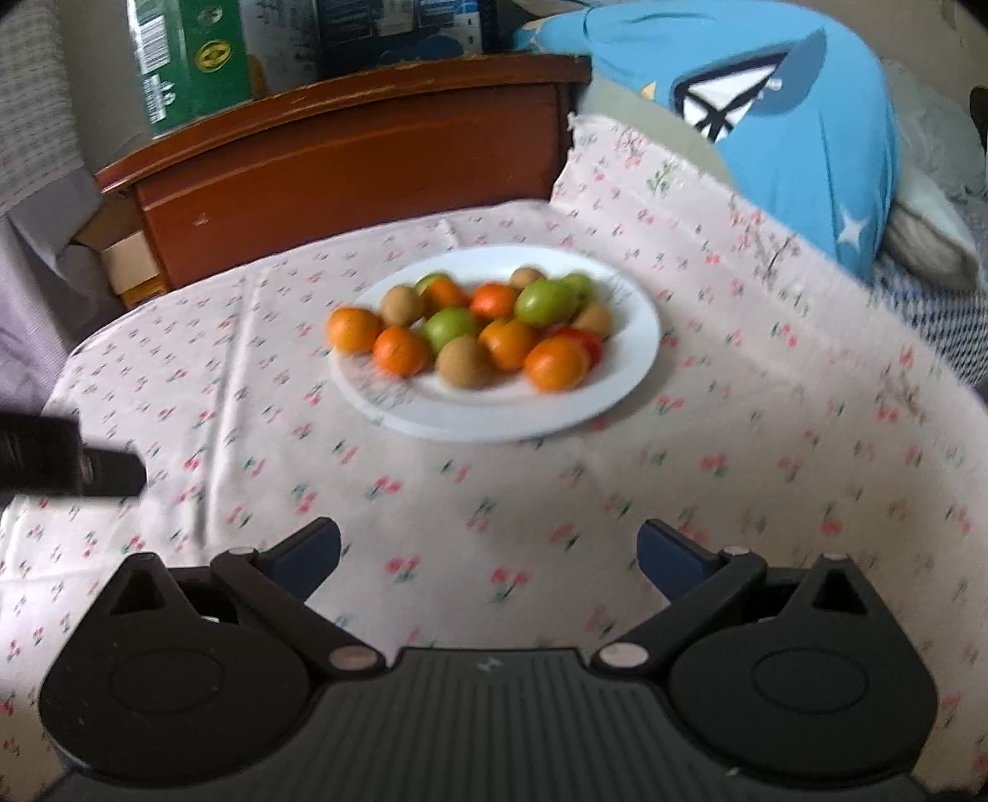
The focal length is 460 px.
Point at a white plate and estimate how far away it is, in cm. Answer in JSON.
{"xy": [427, 408], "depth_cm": 23.7}
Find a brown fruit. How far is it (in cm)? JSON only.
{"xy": [464, 366], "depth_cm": 23.9}
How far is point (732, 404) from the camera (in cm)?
23.0
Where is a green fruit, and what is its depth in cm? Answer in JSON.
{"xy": [547, 301], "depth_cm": 25.0}
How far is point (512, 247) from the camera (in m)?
0.35
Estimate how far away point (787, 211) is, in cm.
20.1
